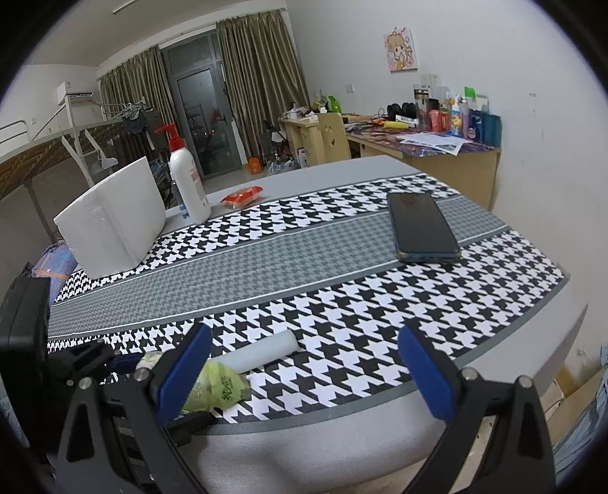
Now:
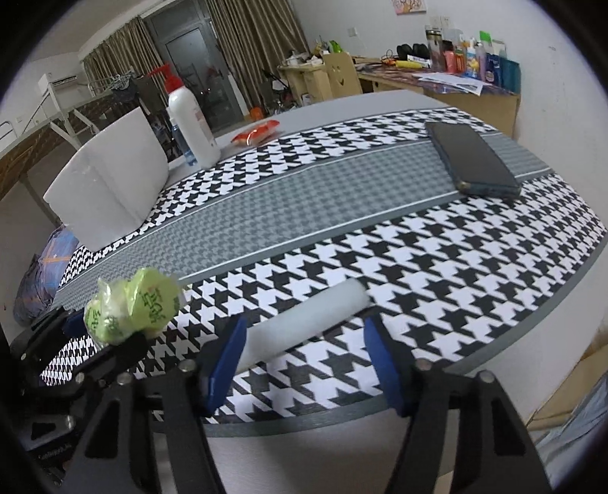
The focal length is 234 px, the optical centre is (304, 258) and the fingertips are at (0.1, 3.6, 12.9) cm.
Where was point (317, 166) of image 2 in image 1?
[285, 235]
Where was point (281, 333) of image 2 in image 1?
[233, 363]
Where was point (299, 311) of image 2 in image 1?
[248, 349]
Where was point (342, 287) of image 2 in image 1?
[280, 336]
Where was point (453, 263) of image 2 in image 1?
[376, 322]
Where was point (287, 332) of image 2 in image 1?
[237, 363]
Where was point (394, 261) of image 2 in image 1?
[326, 319]
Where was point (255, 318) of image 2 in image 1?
[218, 352]
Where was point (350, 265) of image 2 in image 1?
[292, 320]
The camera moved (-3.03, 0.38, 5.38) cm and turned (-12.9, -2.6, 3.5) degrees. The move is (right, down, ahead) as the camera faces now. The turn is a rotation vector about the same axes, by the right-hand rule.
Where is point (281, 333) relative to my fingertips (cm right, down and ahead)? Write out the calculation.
Match in image 1: (233, 363)
Lens distortion: too large to triangulate
Depth by eye ~ 12.8 cm
Right of the camera = (x - centre x) * depth / focal length = (281 - 304) * 12.8 / 234 = -1.3 cm
Down from the camera = (y - centre y) * depth / focal length = (333 - 258) * 12.8 / 234 = 4.1 cm
Offset = (right, down, depth) - fingertips = (-1.3, 4.1, 12.8) - (0.1, 3.6, 12.9) = (-1.4, 0.5, -0.1) cm
Is that point where the fingertips would close? yes
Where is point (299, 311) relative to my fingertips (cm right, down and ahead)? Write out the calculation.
Match in image 1: (248, 349)
Lens distortion: too large to triangulate
Depth by eye ~ 13.2 cm
Right of the camera = (x - centre x) * depth / focal length = (299 - 304) * 13.2 / 234 = -0.3 cm
Down from the camera = (y - centre y) * depth / focal length = (311 - 258) * 13.2 / 234 = 3.0 cm
Offset = (right, down, depth) - fingertips = (-0.3, 3.0, 13.2) - (0.1, 3.6, 12.9) = (-0.4, -0.6, 0.3) cm
Is that point where the fingertips would close? yes
